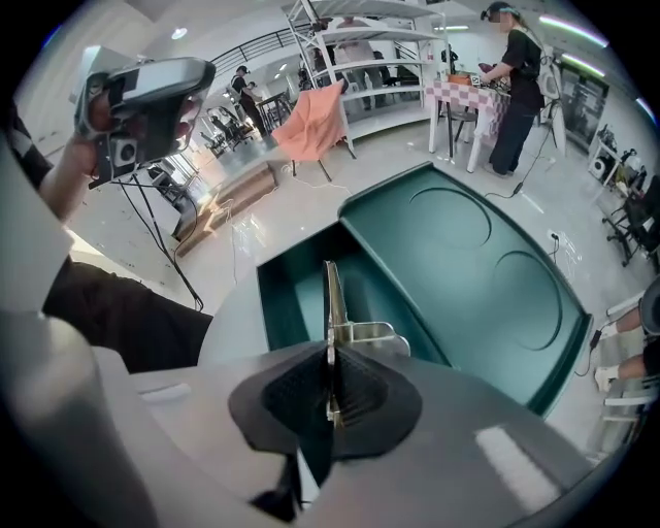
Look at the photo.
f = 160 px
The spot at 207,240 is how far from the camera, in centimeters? 190.1 centimeters
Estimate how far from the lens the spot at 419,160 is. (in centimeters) 132.9 centimeters
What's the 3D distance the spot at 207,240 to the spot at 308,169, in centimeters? 174.6 centimeters
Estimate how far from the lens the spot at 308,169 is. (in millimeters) 1841 millimeters
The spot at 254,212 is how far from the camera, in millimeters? 1759 millimeters
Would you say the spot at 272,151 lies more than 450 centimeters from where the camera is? no
